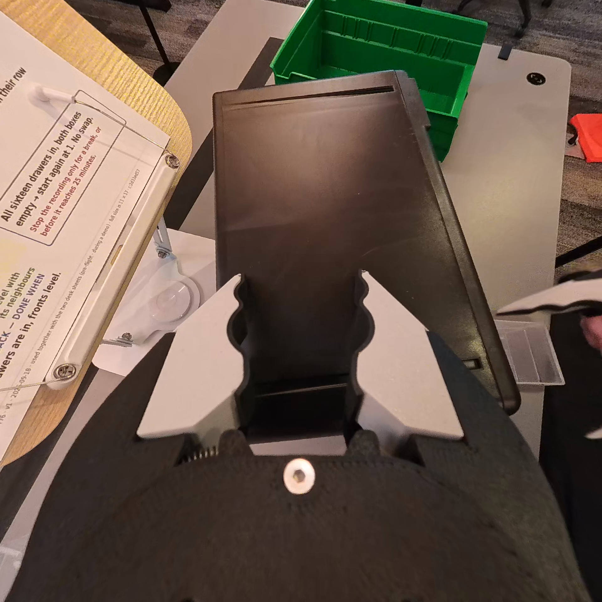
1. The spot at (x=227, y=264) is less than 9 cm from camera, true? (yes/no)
No
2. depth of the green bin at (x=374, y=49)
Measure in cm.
About 46.3 cm
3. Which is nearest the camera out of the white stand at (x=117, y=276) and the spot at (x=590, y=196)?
The white stand at (x=117, y=276)
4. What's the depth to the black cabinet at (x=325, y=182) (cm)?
About 17.2 cm
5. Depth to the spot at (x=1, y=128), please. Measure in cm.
About 17.2 cm
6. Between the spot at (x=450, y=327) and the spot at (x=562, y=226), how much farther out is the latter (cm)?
About 102.8 cm
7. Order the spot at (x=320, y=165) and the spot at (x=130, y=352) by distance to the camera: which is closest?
The spot at (x=320, y=165)
